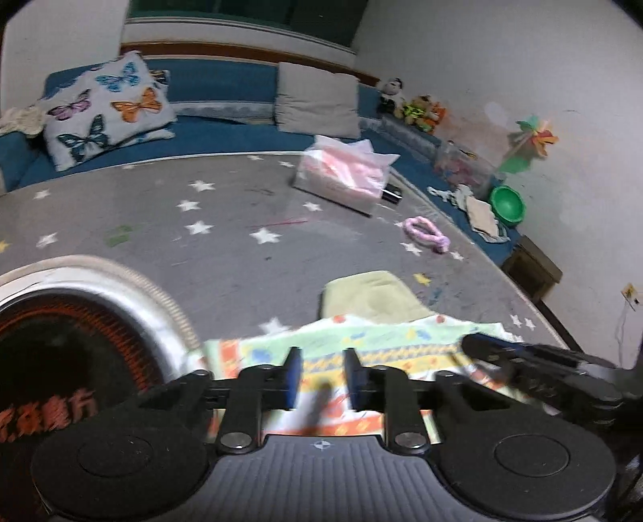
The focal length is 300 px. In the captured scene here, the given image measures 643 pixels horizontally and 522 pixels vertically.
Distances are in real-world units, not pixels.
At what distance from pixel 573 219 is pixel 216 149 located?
1.940 metres

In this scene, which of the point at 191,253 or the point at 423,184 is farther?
the point at 423,184

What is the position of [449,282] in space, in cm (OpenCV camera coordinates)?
(16.0, 0.2, 36.0)

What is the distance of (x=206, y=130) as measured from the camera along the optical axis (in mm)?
1284

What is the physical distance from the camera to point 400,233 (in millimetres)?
409

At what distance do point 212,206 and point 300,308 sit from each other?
0.558 ft

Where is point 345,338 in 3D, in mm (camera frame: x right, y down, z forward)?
(16, 42, 219)

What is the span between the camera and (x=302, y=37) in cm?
189.5

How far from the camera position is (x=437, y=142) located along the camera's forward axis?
5.743ft

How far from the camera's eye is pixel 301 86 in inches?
59.64

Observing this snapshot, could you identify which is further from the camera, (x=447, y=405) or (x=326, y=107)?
(x=326, y=107)

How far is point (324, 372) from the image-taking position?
0.196 meters

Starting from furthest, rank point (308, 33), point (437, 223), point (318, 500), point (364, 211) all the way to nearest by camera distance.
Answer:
point (308, 33)
point (437, 223)
point (364, 211)
point (318, 500)

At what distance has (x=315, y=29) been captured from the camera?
6.530ft

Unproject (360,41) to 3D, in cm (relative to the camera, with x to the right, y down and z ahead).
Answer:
(34.6, -230.2, 216.3)

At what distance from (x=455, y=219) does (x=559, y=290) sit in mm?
890

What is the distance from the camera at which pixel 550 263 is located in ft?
4.581

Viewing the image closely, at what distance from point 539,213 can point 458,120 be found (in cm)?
85.0

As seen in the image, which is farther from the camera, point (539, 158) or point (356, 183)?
point (539, 158)

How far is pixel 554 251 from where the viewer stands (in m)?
1.412

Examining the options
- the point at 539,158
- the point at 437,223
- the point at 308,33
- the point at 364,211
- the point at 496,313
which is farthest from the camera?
the point at 308,33

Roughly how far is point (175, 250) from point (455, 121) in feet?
7.006

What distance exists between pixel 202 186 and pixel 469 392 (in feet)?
1.218
